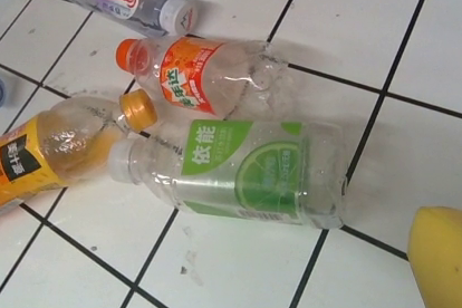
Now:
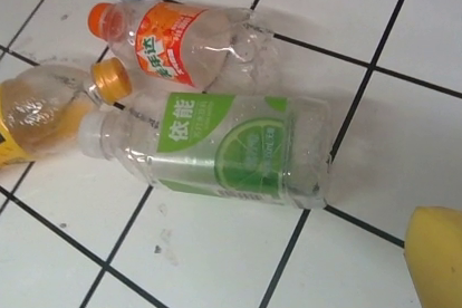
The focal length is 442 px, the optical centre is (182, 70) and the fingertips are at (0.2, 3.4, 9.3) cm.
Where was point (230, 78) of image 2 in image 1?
[249, 106]
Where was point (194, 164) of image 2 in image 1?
[216, 186]
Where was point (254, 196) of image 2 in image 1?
[274, 216]
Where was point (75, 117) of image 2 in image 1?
[105, 145]
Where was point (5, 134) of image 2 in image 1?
[41, 161]
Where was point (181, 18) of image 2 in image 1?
[201, 51]
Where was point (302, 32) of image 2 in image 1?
[315, 62]
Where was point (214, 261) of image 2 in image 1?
[237, 281]
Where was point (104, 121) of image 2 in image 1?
[132, 148]
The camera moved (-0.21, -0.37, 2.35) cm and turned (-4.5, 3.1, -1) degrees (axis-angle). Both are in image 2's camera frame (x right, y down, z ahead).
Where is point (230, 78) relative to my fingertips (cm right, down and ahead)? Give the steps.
Match in image 1: (249, 106)
Lens distortion: small
With the camera's turn undone = (249, 106) rotated by (4.5, -3.1, 1) degrees = (224, 72)
Parallax in x = 224 - 230 = -6 px, too small to triangulate
Estimated depth ≈ 28.4 cm
Right of the camera = (x - centre x) · depth / focal length = (230 - 182) · 28.4 / 442 = 3.1 cm
Down from the camera = (y - centre y) · depth / focal length = (78 - 70) · 28.4 / 442 = 0.5 cm
From the fingertips = (right, down, depth) - fingertips = (3.1, 0.5, 28.4) - (0.2, 3.4, 9.3) = (2.9, -2.9, 19.1) cm
Would closing now pinch that exact spot? no
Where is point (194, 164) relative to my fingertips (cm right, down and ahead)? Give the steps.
Match in image 1: (216, 186)
Lens distortion: small
With the camera's turn undone = (216, 186) rotated by (4.5, -3.1, 1) degrees = (190, 150)
Parallax in y = 150 - 164 = -14 px
Pixels from centre = 150 - 70 = 80 px
Depth = (focal length · move down - pixels from centre · move ahead) / parallax = (442 · (-0.37) - 80 · 2.35) / (-14) = (-163.54 - 188) / (-14) = -351.54 / (-14) = 25.1 cm
Right of the camera = (x - centre x) · depth / focal length = (194 - 182) · 25.1 / 442 = 0.7 cm
Down from the camera = (y - centre y) · depth / focal length = (164 - 70) · 25.1 / 442 = 5.3 cm
From the fingertips = (right, down, depth) - fingertips = (0.7, 5.3, 25.1) - (0.2, 3.4, 9.3) = (0.5, 1.9, 15.8) cm
Would closing now pinch that exact spot? no
